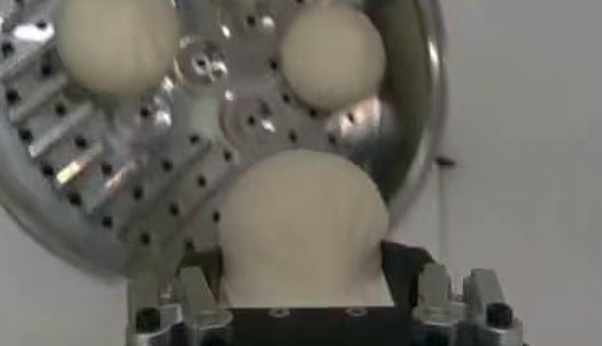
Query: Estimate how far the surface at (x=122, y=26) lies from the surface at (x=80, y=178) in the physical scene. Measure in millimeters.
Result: 93 mm.
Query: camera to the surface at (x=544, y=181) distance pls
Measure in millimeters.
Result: 598 mm.
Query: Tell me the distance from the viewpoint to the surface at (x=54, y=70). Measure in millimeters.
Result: 313 mm.
